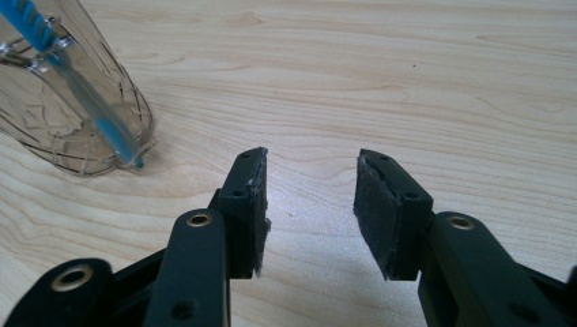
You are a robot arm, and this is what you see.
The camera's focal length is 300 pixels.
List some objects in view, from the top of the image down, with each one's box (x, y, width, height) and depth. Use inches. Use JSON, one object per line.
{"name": "blue pen", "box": [0, 0, 143, 168], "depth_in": 4.1}
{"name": "wire mesh pen holder", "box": [0, 0, 154, 176], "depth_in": 5.2}

